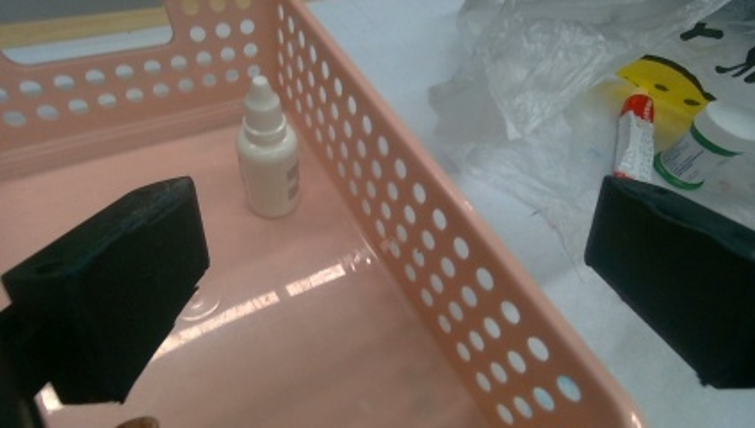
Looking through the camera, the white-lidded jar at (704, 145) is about 26.9 cm away.
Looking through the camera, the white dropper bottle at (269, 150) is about 18.8 cm away.
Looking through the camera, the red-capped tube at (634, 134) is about 30.2 cm away.
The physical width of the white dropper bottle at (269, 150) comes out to 2.9 cm.
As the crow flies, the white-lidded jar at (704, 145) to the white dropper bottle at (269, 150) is 29.4 cm.
